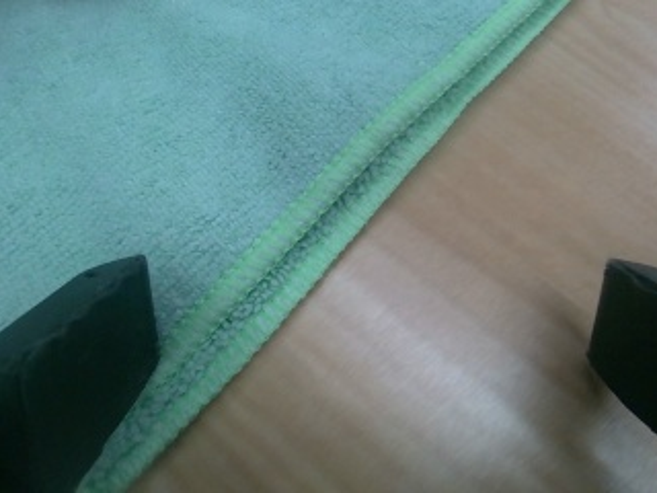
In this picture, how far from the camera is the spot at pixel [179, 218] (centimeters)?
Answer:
10
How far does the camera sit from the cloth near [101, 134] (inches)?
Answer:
4
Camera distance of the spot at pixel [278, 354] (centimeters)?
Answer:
10
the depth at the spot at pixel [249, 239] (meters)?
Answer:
0.09
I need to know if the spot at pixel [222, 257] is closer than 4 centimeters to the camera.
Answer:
No.
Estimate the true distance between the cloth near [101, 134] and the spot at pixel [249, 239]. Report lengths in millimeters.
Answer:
46
